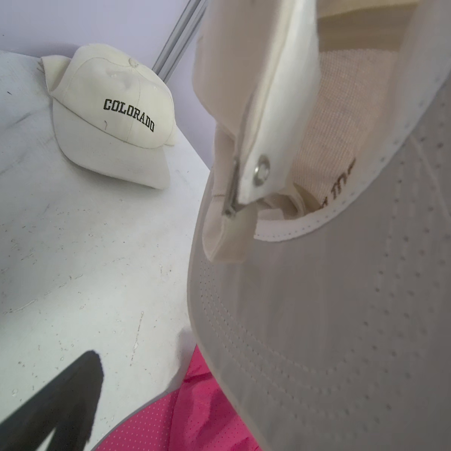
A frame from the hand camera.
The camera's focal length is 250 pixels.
The side of the gripper that the cap @ [113, 111] is on is the left.
As shown by the wrist cam, the gripper reaches the cap @ [113, 111] in aim by moving up.
